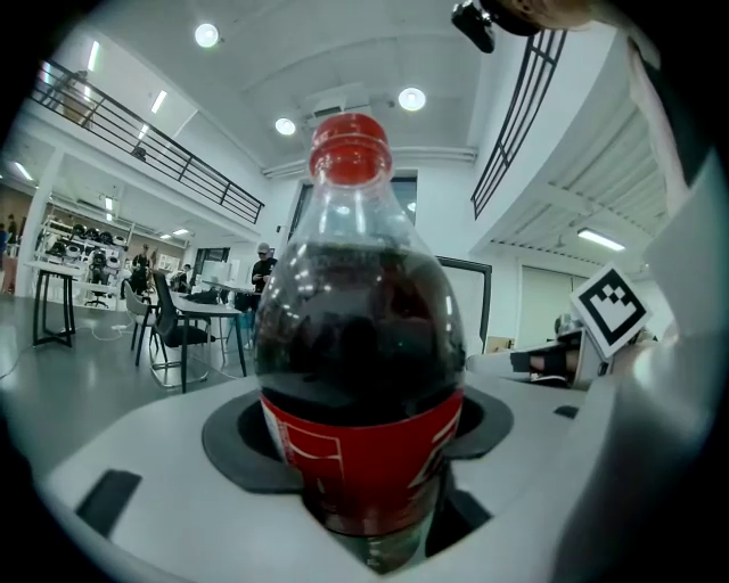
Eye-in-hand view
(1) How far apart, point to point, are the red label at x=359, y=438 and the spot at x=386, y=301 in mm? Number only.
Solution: 65
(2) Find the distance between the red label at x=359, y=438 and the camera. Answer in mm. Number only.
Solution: 62
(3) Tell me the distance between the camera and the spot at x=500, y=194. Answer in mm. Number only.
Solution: 2032
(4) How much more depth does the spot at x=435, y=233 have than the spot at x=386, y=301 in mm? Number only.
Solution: 3450
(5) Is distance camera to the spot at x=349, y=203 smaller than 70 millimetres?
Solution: no
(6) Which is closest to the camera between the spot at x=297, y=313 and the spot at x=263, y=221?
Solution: spot at x=297, y=313
